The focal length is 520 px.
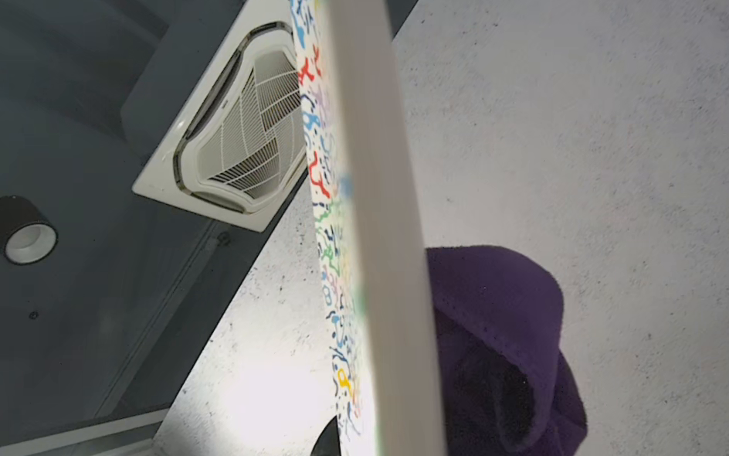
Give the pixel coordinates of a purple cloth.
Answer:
(508, 420)

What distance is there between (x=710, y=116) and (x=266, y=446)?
69.9 cm

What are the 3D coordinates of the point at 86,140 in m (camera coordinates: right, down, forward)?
(-1.001, -0.287, 2.066)

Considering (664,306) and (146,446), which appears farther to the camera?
(146,446)

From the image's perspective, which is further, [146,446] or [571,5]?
[146,446]

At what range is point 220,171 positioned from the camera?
188.9cm

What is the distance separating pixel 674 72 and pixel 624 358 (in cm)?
33.1

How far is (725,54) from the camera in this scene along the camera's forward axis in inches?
23.28

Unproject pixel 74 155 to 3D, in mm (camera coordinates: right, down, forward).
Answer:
(-1042, -233, 2059)

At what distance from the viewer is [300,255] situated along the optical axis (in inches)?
29.03

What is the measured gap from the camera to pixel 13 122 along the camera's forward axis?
6.158 feet

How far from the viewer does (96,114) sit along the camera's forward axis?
6.695ft

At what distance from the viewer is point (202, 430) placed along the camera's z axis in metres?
0.76

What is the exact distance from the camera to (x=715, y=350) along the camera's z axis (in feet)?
1.83

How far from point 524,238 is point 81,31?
1.77m

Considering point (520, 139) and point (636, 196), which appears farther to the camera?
point (520, 139)

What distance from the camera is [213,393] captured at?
0.76m

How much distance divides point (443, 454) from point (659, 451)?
2.052 ft
